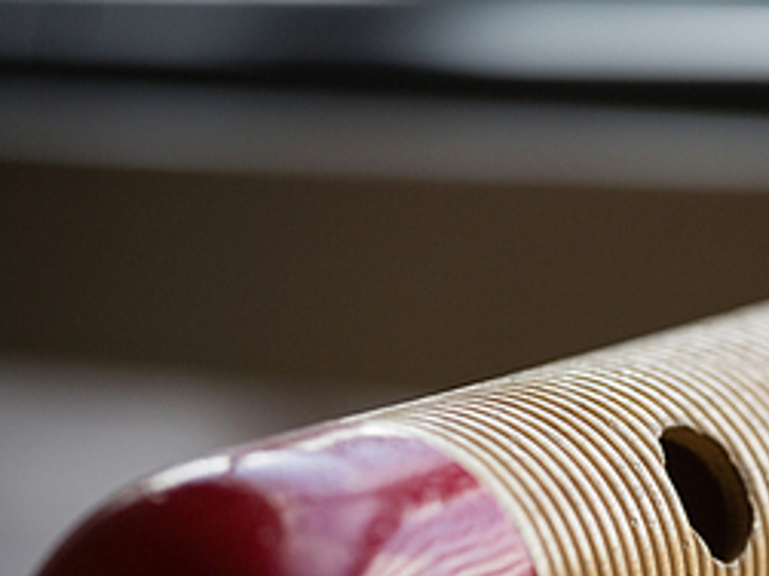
How far is the oval sound hole at (709, 491) to the wooden percussion instrument at (559, 556), in centimetres?
~6.6 cm
How long is the oval sound hole at (709, 491), measured along its longest visible side, in centimetres?
Around 2.7 cm long.
At what distance from the camera does the wooden percussion instrument at (559, 556) appear, in centimetres?
That's 55.7 cm.
What's the distance from my viewpoint to the oval sound hole at (709, 491), in centimetres?
About 61.7 cm from the camera.
